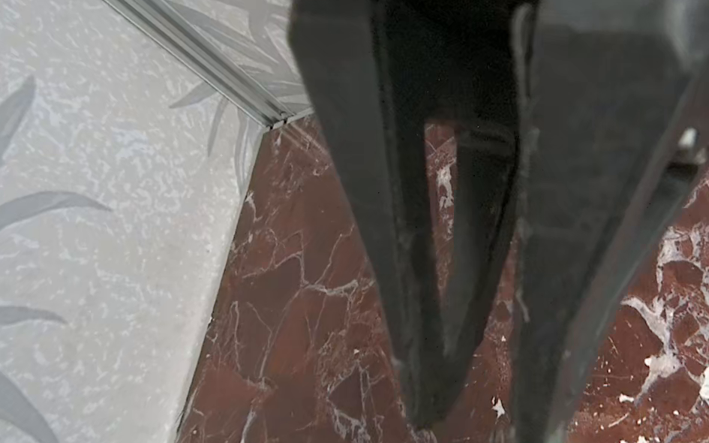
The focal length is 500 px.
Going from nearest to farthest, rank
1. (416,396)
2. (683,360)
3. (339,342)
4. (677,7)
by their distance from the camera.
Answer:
1. (677,7)
2. (416,396)
3. (683,360)
4. (339,342)

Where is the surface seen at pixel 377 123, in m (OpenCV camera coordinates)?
(0.005, -0.015, 0.086)

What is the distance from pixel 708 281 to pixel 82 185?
0.653 meters

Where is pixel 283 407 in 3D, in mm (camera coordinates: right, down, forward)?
(-62, 172, 540)

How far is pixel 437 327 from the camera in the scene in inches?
3.97

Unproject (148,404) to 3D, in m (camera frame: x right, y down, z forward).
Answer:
(-0.219, 0.194, 0.662)

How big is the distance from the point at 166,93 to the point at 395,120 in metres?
0.741

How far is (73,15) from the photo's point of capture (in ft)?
2.313

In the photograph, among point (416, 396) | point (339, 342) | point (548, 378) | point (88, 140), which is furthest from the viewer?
point (88, 140)

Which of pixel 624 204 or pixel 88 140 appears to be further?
pixel 88 140

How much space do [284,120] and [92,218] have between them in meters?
0.285

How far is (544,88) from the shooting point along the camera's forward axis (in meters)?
0.063

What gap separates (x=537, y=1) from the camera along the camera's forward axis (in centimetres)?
6.7

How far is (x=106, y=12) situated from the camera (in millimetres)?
734

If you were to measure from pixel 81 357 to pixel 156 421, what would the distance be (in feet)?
0.342

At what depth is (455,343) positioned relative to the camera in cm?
11.1

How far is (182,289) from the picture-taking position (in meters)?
0.723

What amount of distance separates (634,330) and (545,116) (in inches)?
13.19

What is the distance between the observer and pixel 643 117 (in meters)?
0.056

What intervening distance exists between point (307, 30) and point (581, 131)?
0.166 ft

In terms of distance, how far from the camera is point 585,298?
0.228 ft

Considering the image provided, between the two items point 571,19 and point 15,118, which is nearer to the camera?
point 571,19
